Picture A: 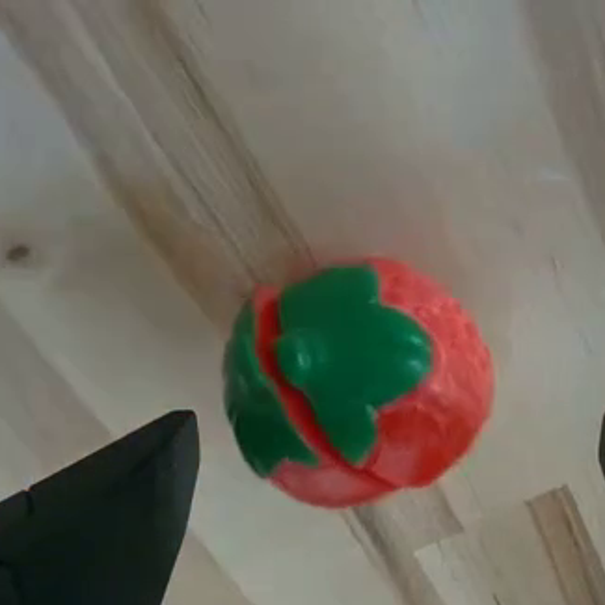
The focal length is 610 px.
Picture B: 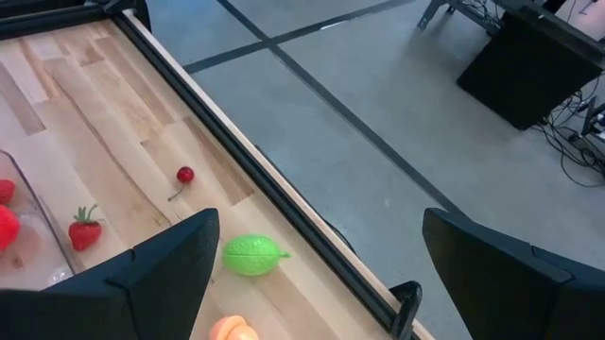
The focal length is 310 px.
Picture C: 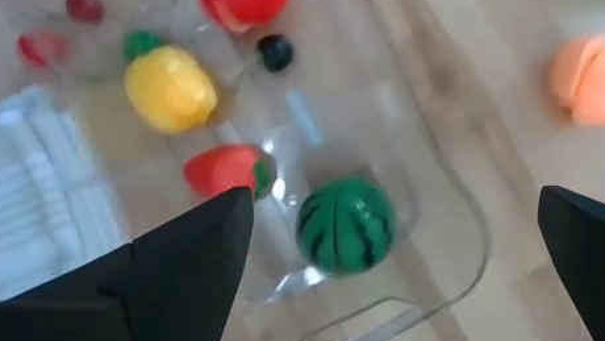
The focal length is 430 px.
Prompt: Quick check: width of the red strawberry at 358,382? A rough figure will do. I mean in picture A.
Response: Best guess: 5 centimetres.

